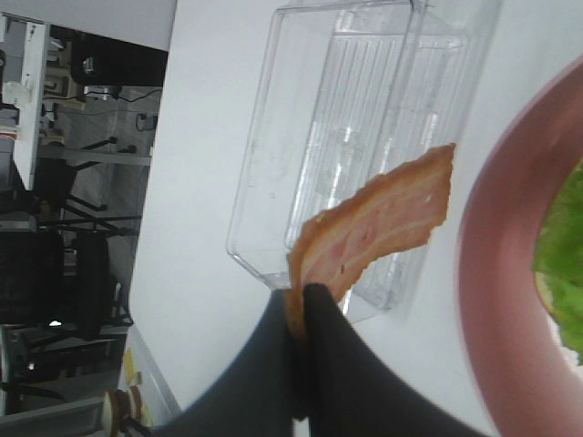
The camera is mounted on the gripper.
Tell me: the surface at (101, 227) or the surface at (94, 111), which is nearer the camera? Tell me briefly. Closer: the surface at (101, 227)
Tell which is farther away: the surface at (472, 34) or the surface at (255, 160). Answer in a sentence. The surface at (255, 160) lies farther out.
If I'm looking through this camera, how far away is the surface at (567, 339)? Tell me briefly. Somewhere near 0.6 feet.
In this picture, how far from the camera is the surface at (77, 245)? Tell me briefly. Close to 7.9 feet.
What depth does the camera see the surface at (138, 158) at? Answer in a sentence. It's roughly 9.3 feet from the lens.
